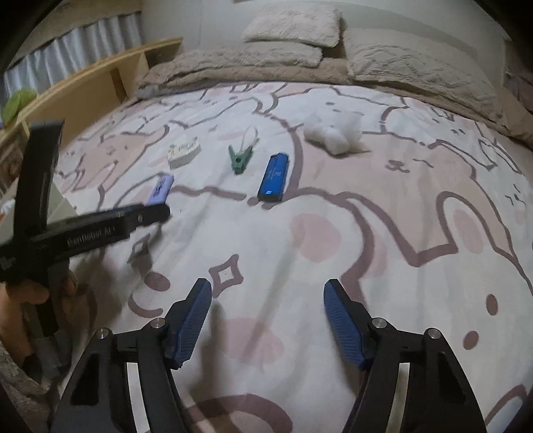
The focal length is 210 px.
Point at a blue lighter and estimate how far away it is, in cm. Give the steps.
Pixel: (273, 177)
Endpoints: (263, 175), (286, 180)
Size in the image = sqrt((286 - 263)^2 + (180 - 175)^2) = 24 px
Real size: about 2.5 cm
Distance = focal length * real size / size in the image = 210 * 2.5 / 24 = 21.9 cm
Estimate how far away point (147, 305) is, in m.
0.132
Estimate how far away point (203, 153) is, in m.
0.271
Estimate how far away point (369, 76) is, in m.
0.459
